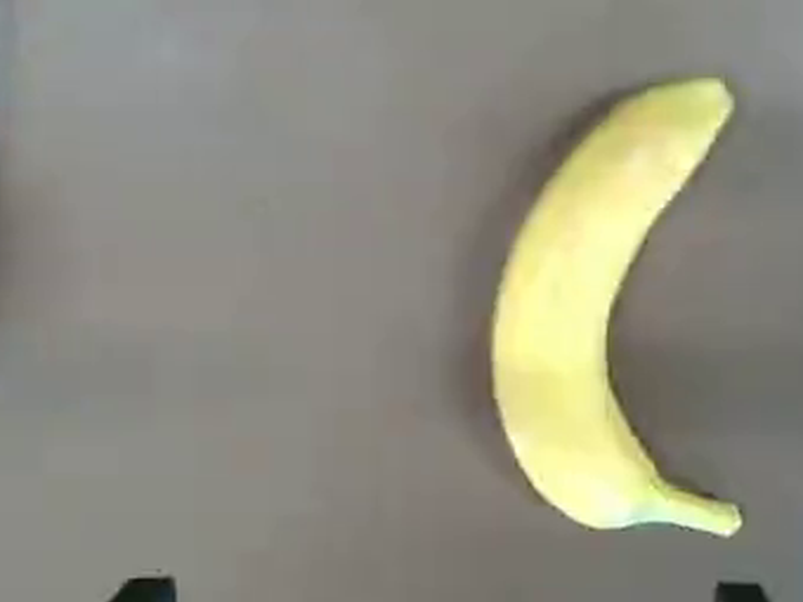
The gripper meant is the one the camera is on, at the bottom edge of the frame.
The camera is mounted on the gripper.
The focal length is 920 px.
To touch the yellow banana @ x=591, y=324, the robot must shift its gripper 0.04m right, 0.02m up and 0.17m forward.
